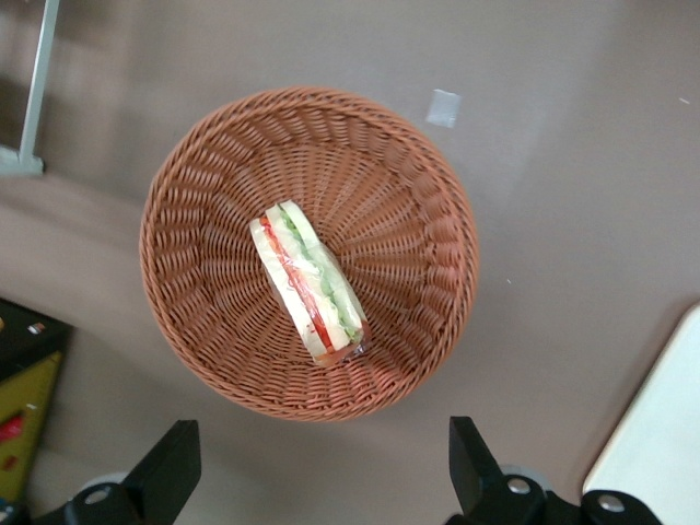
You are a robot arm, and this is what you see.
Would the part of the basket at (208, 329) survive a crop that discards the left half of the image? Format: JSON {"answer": "no"}
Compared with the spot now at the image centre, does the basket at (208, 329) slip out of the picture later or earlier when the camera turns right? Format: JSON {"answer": "earlier"}
